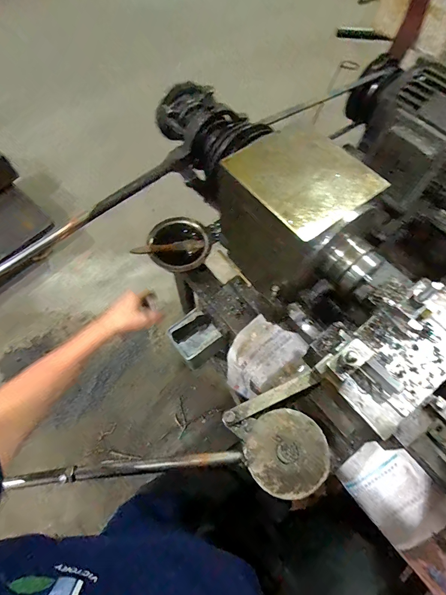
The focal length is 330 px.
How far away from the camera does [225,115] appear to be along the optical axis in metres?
0.570

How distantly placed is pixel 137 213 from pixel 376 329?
53.30 inches

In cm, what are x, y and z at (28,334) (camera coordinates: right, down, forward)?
(-86.6, 16.6, 145.4)

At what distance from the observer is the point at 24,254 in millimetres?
491

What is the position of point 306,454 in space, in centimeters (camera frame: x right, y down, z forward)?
(10.2, 19.2, 39.9)

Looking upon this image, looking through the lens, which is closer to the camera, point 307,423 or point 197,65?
point 307,423

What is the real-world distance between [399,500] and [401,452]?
0.069 meters

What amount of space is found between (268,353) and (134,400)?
84.9 cm

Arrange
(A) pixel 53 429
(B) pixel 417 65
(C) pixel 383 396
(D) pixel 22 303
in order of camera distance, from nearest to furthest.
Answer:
(C) pixel 383 396 → (B) pixel 417 65 → (A) pixel 53 429 → (D) pixel 22 303

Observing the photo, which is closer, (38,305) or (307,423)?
(307,423)

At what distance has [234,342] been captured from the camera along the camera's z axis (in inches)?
26.51

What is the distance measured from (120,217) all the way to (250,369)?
1130 mm

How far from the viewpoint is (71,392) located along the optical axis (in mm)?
1266

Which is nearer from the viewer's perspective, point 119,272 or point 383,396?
point 383,396

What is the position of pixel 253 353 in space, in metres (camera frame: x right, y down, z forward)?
(0.059, 0.110, 0.638)

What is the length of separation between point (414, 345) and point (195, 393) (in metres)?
1.002

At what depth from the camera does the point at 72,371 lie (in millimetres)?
1265

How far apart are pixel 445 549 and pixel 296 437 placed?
30.3 centimetres

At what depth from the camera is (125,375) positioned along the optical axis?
132.5cm

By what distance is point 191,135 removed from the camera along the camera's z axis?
0.539 metres

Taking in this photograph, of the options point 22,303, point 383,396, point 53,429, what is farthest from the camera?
point 22,303

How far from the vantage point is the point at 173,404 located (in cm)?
129.6

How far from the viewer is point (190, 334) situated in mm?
699
